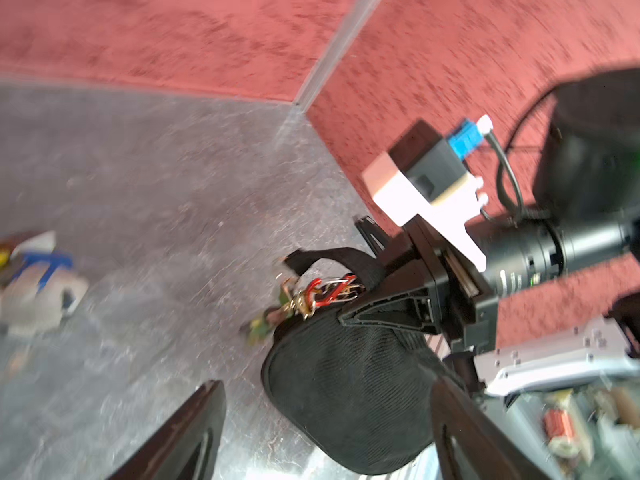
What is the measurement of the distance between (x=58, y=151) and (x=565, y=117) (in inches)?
21.24

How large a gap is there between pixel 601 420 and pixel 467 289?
1.44m

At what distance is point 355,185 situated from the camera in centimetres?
87.3

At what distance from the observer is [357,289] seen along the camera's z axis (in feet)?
0.70

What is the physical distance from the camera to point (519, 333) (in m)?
0.71

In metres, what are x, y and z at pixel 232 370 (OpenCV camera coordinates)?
(-0.119, 0.166, 0.370)

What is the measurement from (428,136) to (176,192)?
16.82 inches

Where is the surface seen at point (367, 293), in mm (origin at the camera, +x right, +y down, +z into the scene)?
(37, 38, 207)

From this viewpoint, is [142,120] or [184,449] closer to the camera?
[184,449]

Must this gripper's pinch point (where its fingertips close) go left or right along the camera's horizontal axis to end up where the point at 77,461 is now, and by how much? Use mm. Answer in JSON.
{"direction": "left", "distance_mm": 226}

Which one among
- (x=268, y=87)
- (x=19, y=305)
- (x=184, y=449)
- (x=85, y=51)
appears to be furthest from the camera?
(x=268, y=87)

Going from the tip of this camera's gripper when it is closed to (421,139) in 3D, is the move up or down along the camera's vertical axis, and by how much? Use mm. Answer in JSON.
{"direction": "up", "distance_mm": 99}

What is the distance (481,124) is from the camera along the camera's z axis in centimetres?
14.1

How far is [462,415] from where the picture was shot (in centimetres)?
7.3

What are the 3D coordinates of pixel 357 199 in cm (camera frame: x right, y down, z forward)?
(11.0, -11.3, 78.8)

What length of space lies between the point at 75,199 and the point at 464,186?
450 mm

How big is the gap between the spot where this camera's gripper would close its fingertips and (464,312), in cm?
12.4

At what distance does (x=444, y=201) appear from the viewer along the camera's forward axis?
145mm

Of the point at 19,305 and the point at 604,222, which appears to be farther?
the point at 19,305

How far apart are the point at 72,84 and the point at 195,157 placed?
0.19m

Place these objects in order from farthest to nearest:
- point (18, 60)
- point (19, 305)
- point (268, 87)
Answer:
point (268, 87), point (18, 60), point (19, 305)

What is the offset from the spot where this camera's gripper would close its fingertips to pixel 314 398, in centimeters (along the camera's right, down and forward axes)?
(-0.8, 8.7, 15.6)

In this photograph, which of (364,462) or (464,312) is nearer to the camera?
(464,312)

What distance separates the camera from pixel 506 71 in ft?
1.90

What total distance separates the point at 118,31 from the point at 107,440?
1.769 feet

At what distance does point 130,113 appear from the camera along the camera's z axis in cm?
46.6

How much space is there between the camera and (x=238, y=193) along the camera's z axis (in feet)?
1.73
